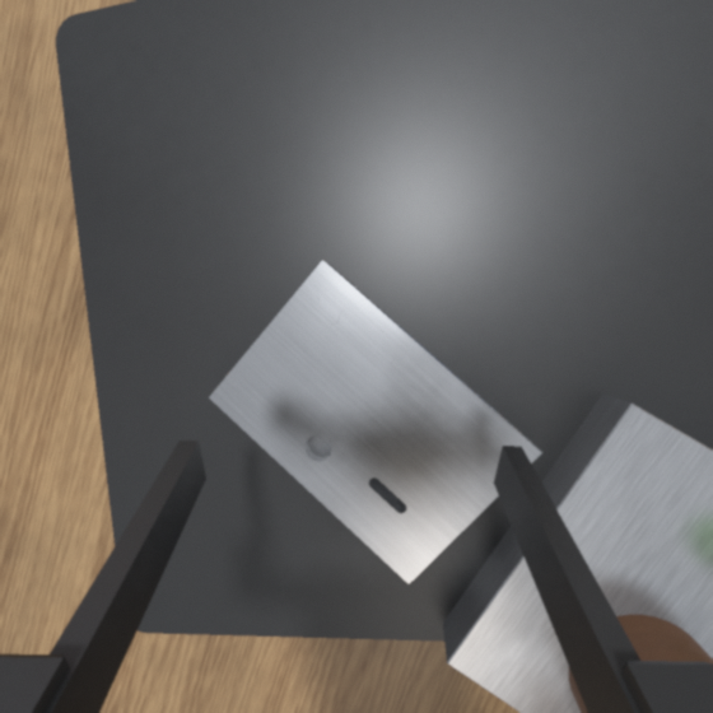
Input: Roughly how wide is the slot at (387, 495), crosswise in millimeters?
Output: around 5 millimeters
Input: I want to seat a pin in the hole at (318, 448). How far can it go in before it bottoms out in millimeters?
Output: around 6 millimeters
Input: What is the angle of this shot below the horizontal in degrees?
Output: around 81 degrees
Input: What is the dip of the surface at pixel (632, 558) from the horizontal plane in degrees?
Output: around 0 degrees
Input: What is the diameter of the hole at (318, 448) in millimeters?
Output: around 12 millimeters
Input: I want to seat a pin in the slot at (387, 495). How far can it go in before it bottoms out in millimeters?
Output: around 8 millimeters
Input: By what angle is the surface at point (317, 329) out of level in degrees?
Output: around 0 degrees
